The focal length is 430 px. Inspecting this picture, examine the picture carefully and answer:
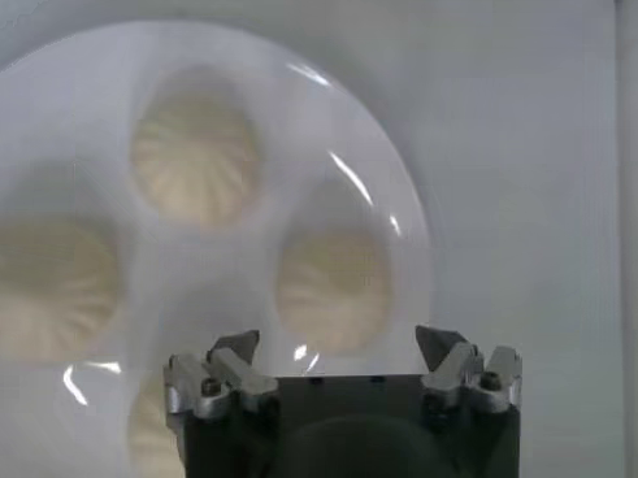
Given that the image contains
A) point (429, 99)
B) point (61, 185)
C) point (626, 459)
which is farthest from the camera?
point (626, 459)

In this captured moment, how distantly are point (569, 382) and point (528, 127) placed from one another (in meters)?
0.22

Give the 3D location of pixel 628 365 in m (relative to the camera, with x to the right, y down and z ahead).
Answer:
(0.276, 0.113, 0.373)

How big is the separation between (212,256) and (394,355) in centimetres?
14.2

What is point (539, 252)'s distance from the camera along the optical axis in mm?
352

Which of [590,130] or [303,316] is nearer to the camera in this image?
[303,316]

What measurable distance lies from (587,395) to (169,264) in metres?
0.36

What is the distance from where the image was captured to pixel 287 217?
29.0 centimetres

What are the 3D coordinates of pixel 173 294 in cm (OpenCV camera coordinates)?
(-9.0, 3.4, 26.9)

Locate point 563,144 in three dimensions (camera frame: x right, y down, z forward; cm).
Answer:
(20.9, -8.1, 36.3)

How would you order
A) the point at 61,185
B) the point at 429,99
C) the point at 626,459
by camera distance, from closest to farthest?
1. the point at 61,185
2. the point at 429,99
3. the point at 626,459

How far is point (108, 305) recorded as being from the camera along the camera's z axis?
0.26 meters

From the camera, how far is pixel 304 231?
0.959ft

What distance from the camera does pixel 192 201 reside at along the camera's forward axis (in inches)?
10.78

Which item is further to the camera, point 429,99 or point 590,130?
point 590,130

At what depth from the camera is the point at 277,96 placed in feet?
0.94

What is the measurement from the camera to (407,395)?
157 millimetres

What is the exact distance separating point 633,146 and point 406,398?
0.37m

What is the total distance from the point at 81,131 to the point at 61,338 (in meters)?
0.12

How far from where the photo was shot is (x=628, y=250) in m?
0.38

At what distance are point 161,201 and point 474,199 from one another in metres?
0.23

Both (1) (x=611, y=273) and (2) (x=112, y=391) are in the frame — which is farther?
(1) (x=611, y=273)

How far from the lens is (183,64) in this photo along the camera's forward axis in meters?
0.27
